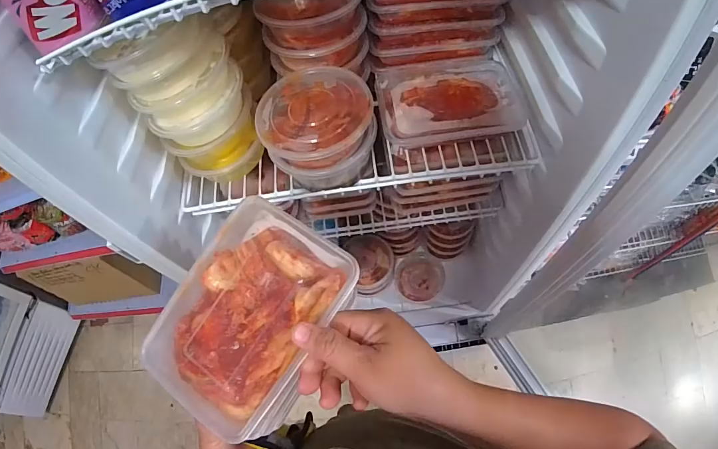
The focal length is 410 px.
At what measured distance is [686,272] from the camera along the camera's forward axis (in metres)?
1.281

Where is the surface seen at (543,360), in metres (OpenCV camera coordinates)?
(0.644, 0.466, 1.265)

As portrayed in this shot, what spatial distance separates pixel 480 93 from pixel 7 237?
4.177ft

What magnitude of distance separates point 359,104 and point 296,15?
0.111 m

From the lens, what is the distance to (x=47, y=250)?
972mm

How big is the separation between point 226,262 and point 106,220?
0.169 m

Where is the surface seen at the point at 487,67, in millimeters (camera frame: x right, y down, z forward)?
(163, -203, 481)

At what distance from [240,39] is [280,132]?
0.168 metres

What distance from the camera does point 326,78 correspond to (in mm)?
411

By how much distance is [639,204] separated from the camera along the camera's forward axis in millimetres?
272

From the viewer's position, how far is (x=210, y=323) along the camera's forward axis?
0.306 metres

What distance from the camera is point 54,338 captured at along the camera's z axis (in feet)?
4.290

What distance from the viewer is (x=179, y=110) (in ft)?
1.228

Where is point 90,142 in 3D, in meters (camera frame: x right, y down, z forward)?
(-0.255, -0.082, 0.323)

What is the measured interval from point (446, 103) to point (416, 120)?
0.148 feet

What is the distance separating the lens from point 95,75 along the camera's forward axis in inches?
12.32

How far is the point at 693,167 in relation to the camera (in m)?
0.212

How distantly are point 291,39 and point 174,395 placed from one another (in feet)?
1.177
